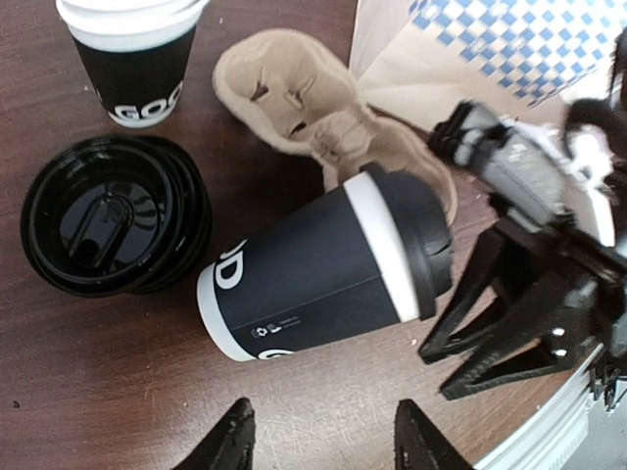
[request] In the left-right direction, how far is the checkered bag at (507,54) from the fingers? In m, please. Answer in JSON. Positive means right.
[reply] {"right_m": 0.144}
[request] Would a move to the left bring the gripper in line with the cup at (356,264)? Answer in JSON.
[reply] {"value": false}
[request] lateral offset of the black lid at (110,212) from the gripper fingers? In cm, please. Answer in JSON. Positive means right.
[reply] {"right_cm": -11.6}
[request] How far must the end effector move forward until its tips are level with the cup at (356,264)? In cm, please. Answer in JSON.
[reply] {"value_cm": 5.9}
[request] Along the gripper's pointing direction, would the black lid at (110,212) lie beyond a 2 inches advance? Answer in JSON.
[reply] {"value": true}
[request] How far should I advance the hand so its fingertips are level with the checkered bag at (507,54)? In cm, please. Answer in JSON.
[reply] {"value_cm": 18.6}
